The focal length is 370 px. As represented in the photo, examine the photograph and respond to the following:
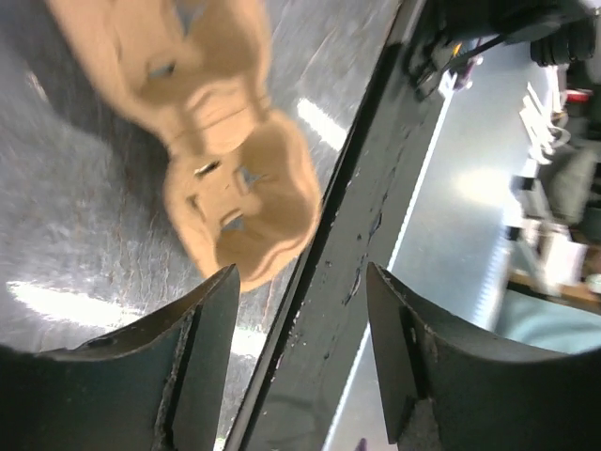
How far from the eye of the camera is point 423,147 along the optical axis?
1.465 feet

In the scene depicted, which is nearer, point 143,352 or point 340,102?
point 143,352

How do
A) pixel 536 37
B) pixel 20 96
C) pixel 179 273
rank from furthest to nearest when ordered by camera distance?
pixel 536 37, pixel 179 273, pixel 20 96

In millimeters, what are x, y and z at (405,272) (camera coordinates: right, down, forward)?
(125, 57, 462)

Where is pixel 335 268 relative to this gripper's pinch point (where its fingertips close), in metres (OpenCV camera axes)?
(0.031, 0.022, 0.215)

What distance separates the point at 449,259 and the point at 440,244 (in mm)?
45

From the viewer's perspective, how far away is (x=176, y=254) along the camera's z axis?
9.58 inches

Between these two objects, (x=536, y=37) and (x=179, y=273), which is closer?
(x=179, y=273)

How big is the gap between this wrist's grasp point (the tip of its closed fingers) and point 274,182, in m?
0.124

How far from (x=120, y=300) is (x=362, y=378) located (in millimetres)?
306

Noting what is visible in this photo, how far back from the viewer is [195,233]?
20.3 centimetres

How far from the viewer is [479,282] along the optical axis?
0.663 m

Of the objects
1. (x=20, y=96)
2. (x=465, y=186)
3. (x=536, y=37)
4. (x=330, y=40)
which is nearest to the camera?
(x=20, y=96)

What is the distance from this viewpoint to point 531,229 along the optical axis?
80.0cm

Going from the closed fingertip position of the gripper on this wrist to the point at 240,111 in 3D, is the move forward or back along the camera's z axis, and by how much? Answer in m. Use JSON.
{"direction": "forward", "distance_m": 0.060}

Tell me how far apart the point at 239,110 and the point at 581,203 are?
1.449m

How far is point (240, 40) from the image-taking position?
0.699ft

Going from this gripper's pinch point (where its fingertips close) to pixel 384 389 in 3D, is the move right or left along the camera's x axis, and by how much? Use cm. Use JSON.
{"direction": "right", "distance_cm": 2.7}

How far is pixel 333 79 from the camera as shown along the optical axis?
324 mm

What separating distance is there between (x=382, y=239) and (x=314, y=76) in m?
0.193

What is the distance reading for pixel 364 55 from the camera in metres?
0.349

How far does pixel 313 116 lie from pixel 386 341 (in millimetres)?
238

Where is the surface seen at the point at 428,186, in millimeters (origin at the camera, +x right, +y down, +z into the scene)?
(158, -52, 473)

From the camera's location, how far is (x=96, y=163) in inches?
7.92

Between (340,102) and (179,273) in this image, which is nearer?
(179,273)

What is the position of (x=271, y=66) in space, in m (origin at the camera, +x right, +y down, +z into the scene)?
(-0.025, -0.120, 0.274)

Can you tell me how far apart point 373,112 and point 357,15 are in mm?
90
